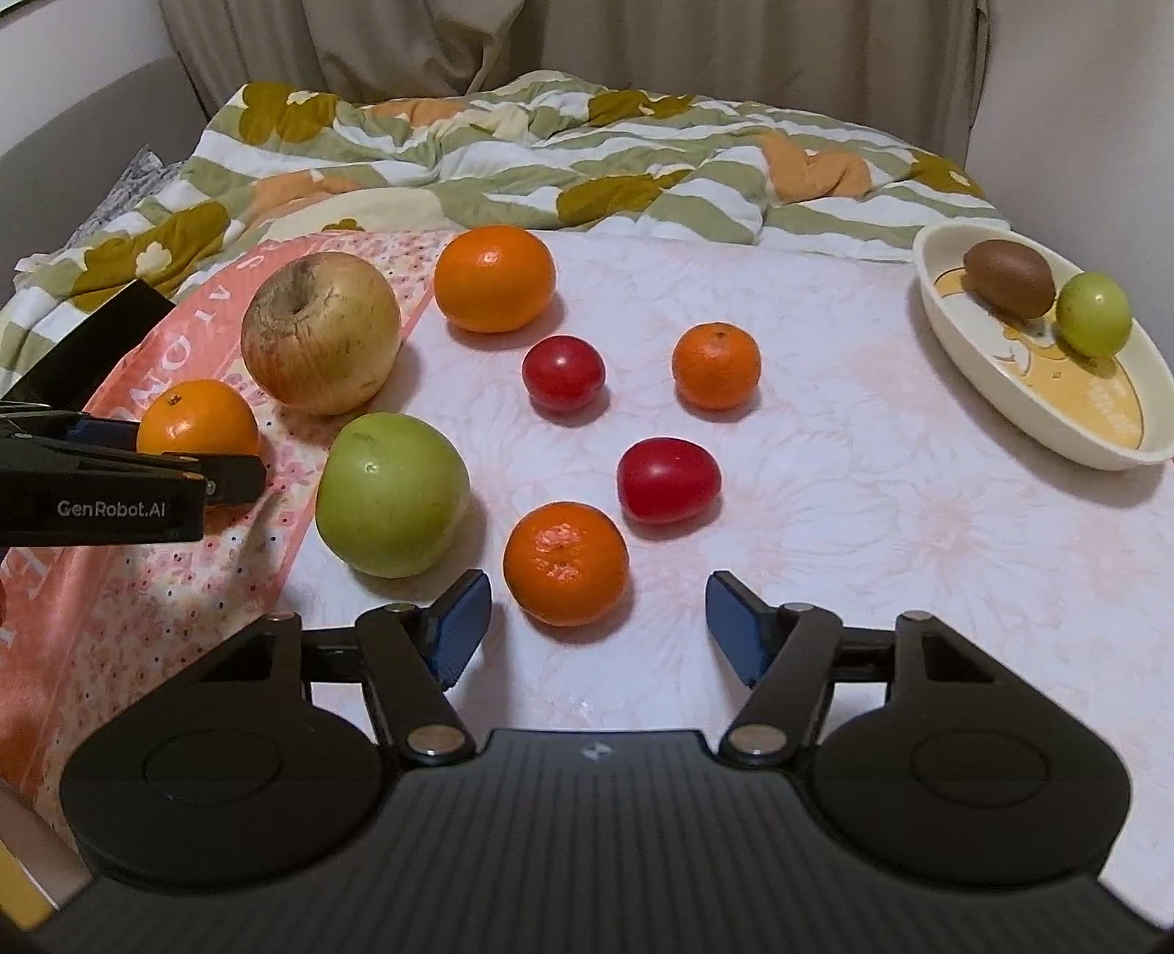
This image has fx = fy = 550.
- Should the operator aim the camera further right or left to frame the green apple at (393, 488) in the middle?
- Left
- From the viewpoint of someone looking out from the camera, is the green apple on their left or right?
- Left
